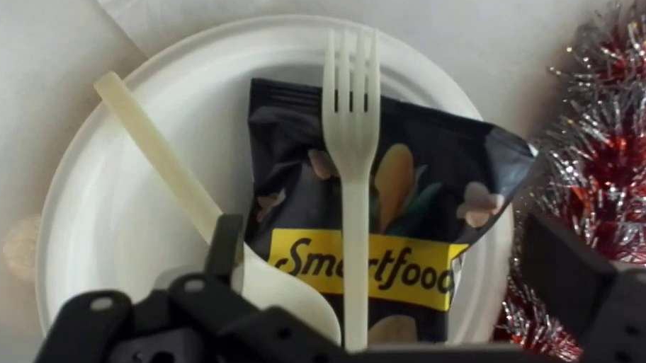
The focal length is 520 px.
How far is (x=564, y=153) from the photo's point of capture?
0.900 feet

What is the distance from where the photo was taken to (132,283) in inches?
9.19

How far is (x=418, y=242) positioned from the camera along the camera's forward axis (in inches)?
8.54

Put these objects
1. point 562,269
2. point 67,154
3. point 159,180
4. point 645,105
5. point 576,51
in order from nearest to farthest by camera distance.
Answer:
point 562,269
point 67,154
point 159,180
point 645,105
point 576,51

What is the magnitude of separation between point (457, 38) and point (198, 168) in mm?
143

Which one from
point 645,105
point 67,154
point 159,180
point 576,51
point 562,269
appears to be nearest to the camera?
point 562,269

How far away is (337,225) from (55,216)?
113 millimetres

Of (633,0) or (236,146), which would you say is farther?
(633,0)

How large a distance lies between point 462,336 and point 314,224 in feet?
0.400

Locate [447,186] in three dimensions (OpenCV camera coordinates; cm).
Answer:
(5.0, 0.2, 21.4)

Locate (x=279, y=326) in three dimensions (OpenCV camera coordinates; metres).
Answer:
(-0.008, 0.026, 0.094)

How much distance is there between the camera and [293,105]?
213 millimetres

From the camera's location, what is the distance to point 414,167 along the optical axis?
21.5 cm

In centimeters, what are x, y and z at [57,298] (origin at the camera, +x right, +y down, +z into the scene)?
(-11.0, 4.8, 20.9)

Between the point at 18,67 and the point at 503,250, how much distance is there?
244mm

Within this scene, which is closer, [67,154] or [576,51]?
[67,154]

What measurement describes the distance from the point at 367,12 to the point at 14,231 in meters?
0.185

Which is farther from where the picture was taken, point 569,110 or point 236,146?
point 569,110

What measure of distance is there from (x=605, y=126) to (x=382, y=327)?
0.493 feet

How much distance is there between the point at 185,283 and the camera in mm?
114

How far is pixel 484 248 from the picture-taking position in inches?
10.98

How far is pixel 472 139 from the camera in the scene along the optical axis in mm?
212

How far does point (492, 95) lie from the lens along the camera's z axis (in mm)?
277
